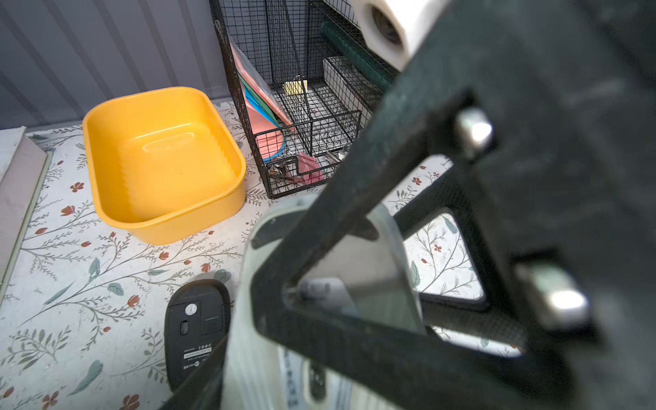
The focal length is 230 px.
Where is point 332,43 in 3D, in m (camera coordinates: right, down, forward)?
(0.012, -0.312, 0.476)

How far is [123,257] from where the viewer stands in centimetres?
28.2

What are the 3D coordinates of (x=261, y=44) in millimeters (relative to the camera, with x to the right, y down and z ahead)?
(-134, -304, 465)

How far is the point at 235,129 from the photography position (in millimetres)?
435

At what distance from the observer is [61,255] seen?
275 millimetres

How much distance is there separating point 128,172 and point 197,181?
101 mm

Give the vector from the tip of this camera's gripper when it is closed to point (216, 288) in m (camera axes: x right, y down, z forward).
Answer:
(-0.119, 0.034, 0.151)

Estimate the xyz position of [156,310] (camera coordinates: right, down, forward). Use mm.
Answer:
(-189, 110, 254)

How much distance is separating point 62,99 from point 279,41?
40.1cm

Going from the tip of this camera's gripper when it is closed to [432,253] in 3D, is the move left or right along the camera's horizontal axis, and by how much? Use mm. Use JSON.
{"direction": "right", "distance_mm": 152}

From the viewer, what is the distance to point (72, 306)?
247mm

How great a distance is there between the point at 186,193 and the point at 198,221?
7.9 centimetres

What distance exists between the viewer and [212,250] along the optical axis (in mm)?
299

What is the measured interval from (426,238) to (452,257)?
0.136 feet

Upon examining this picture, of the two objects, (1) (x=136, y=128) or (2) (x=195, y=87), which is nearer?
(1) (x=136, y=128)

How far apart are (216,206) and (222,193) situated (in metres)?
0.023

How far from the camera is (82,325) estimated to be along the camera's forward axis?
23.9 centimetres

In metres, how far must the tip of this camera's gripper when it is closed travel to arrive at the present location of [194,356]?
0.189

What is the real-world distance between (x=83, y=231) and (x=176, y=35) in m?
0.337

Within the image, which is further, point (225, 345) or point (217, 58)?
point (217, 58)

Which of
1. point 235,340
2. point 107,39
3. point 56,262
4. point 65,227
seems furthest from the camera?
point 107,39

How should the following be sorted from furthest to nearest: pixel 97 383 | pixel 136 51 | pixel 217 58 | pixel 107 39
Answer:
1. pixel 217 58
2. pixel 136 51
3. pixel 107 39
4. pixel 97 383

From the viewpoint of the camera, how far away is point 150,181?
0.341 meters

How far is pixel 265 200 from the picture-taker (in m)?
0.351

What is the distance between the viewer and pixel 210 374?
6.1 cm

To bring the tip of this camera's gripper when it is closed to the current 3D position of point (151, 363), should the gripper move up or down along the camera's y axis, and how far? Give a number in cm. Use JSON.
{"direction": "down", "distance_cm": 9.8}

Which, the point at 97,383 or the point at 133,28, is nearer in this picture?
the point at 97,383
